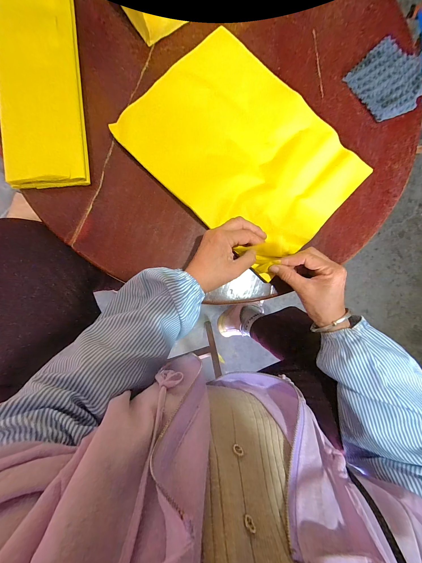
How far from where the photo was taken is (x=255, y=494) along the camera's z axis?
187 mm

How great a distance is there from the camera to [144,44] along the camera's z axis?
378mm

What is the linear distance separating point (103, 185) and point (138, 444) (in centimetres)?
36.3

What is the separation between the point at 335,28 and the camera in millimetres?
409

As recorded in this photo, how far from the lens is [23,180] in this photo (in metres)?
0.336

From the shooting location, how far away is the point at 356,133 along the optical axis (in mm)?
404

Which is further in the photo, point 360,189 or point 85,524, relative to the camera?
point 360,189

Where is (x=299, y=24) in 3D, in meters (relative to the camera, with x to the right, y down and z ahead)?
(0.162, -0.472, 0.410)

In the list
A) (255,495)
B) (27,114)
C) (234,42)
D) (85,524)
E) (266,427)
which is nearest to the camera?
(85,524)

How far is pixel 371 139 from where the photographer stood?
0.408 meters

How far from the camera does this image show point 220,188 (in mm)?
369

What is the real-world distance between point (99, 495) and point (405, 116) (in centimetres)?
66.4

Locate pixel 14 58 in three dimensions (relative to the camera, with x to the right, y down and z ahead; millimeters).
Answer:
(-294, -332, 332)

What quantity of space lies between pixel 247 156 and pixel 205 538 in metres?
0.445

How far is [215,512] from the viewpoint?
6.27 inches

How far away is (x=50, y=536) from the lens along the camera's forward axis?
0.110m

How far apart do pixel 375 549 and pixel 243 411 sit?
12.8 centimetres

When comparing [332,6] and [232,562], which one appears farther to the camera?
[332,6]

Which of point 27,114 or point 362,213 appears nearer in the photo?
point 27,114

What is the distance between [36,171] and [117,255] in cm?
16.6

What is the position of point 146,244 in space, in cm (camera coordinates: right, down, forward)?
(-10.8, -6.3, 37.4)

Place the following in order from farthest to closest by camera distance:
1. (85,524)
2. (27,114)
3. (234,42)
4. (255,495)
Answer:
1. (234,42)
2. (27,114)
3. (255,495)
4. (85,524)

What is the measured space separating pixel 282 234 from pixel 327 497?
1.037 feet
